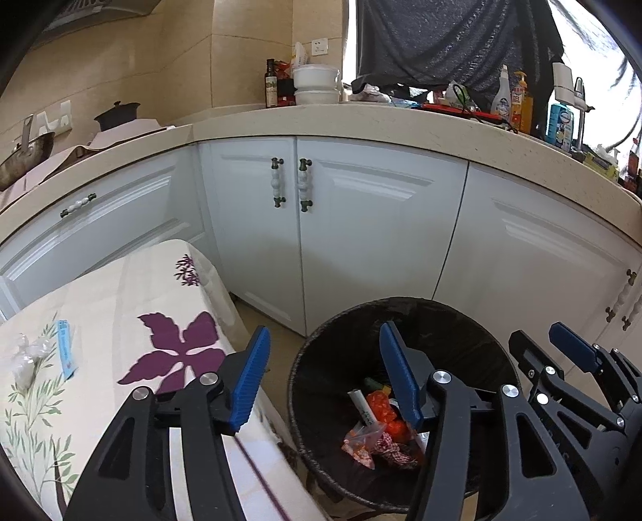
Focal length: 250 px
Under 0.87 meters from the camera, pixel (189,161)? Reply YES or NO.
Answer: YES
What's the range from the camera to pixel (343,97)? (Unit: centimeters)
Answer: 84.2 centimeters
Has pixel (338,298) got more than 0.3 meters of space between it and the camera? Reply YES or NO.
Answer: YES
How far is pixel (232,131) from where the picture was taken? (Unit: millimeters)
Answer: 515 millimeters
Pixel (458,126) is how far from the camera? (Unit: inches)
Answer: 10.7 inches
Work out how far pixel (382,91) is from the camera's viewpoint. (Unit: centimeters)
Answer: 71.6 centimeters
